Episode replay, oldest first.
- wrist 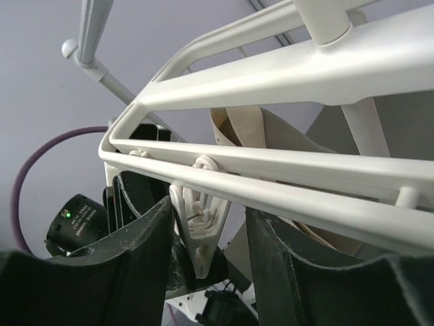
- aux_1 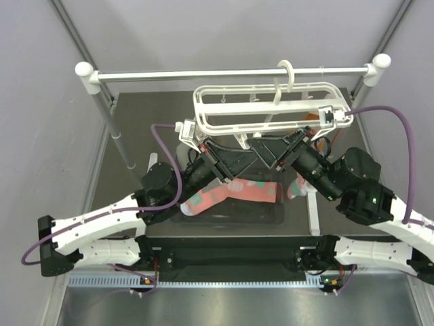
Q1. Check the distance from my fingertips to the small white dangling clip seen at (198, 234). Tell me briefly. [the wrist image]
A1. 0.8 inches away.

